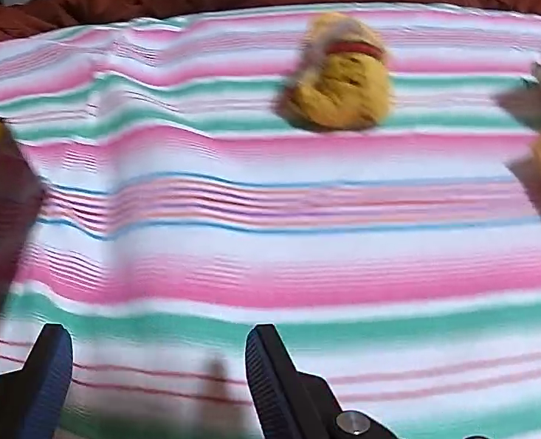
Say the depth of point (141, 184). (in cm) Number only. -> 22.5
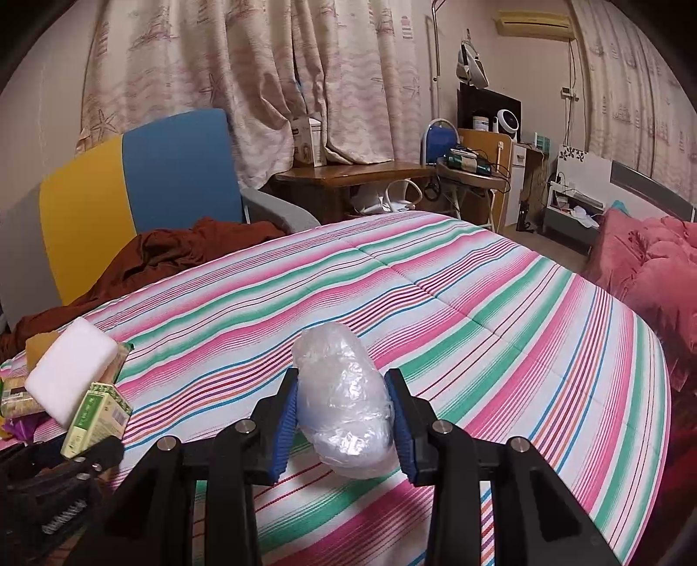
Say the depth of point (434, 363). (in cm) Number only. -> 18.5
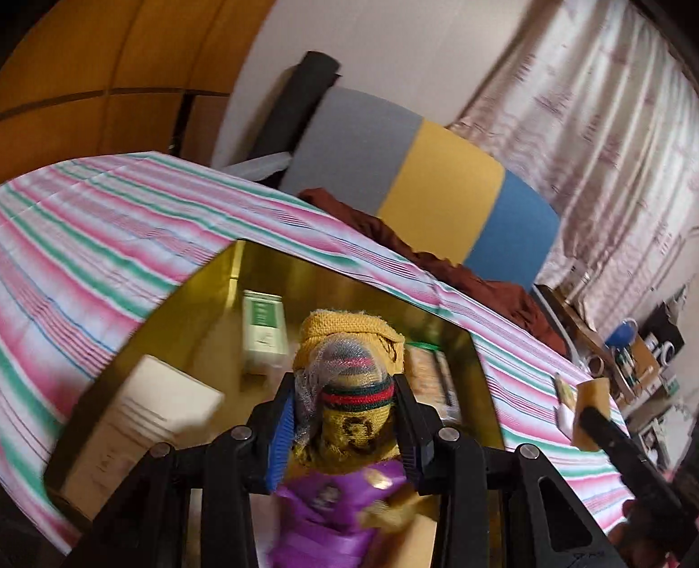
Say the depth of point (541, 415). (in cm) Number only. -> 31.9
